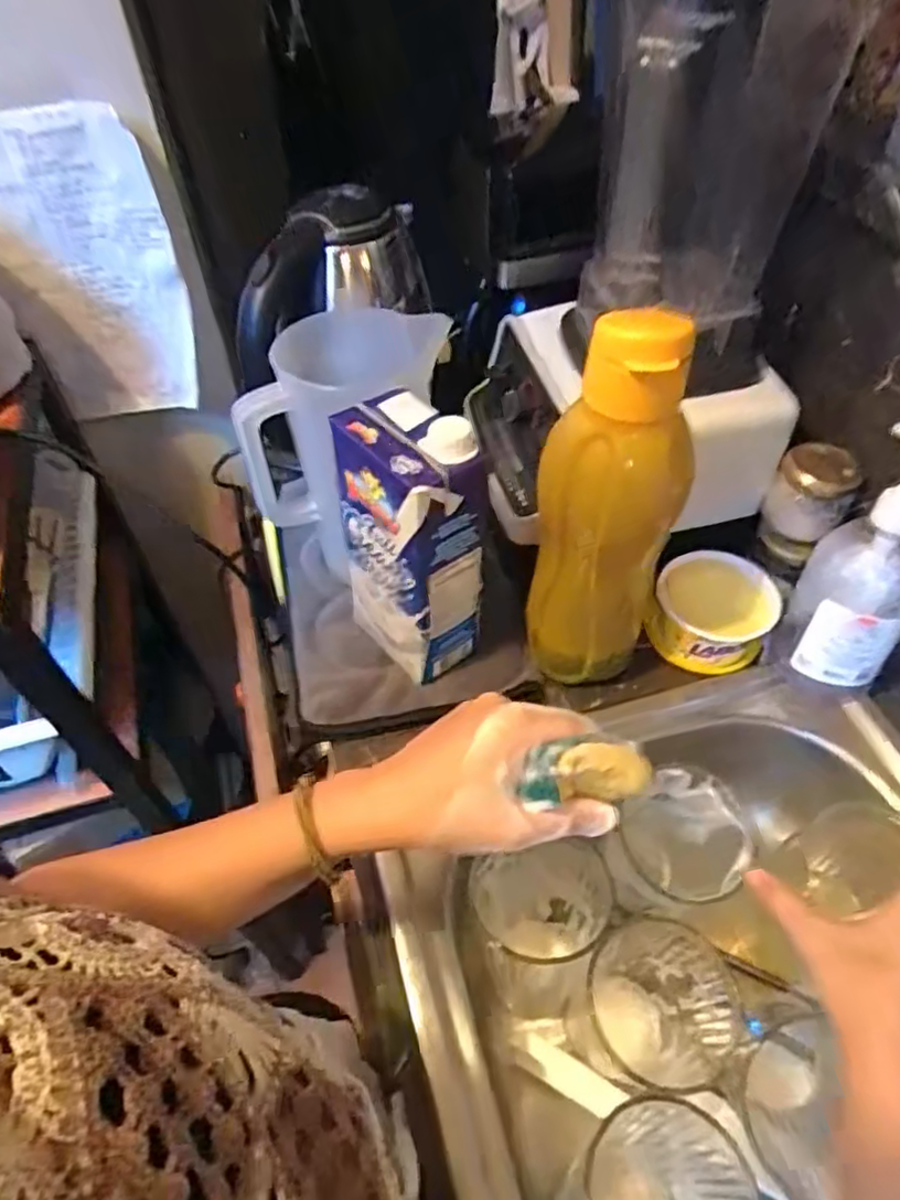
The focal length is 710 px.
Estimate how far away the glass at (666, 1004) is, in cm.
46.9
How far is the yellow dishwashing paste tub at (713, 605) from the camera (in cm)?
56.6
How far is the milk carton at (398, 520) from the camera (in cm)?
48.8
